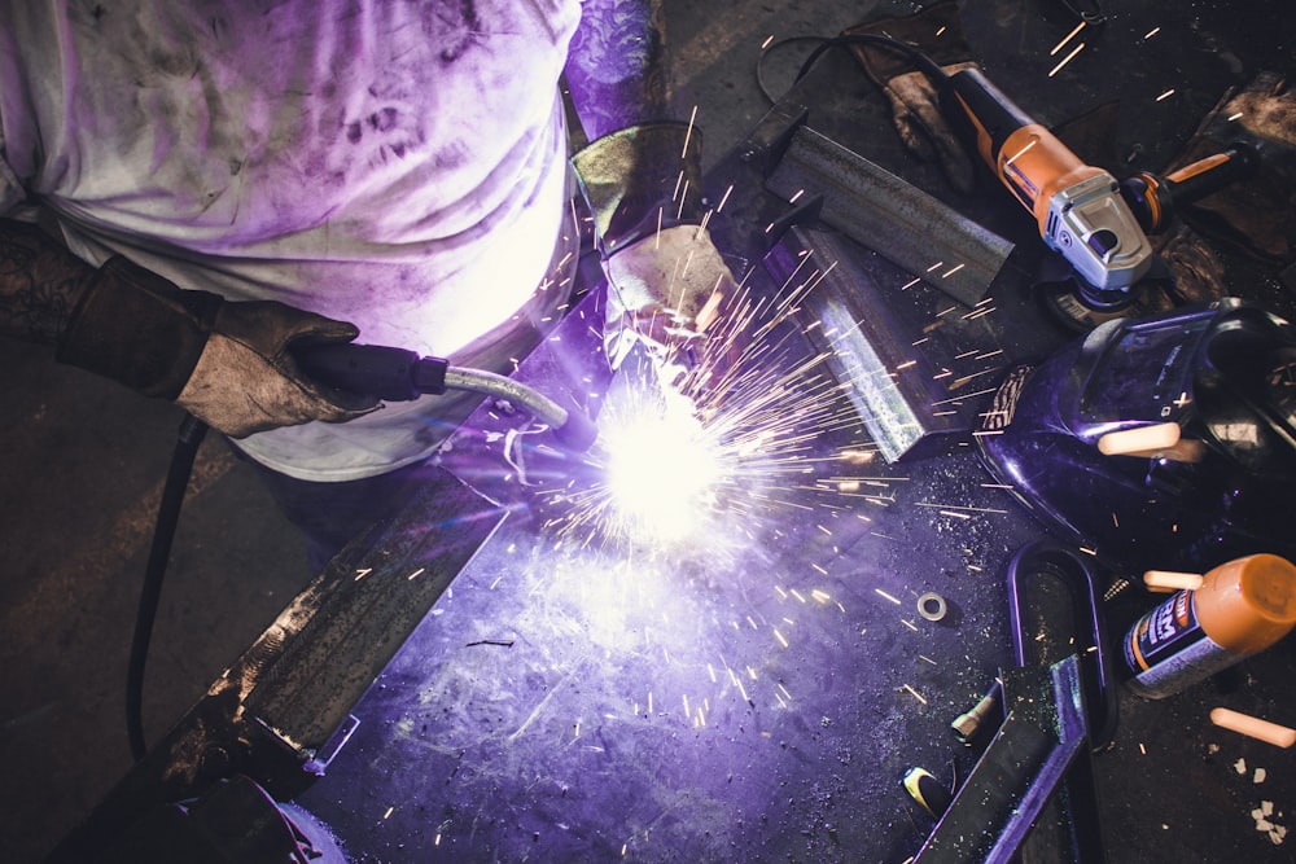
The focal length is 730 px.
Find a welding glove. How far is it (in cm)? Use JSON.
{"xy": [205, 350], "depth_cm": 61.9}
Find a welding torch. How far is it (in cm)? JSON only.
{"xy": [433, 381], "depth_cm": 60.6}
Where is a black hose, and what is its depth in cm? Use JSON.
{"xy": [157, 575], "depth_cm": 84.1}
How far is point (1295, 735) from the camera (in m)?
0.859
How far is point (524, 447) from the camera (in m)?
0.746
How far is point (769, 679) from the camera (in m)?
0.819
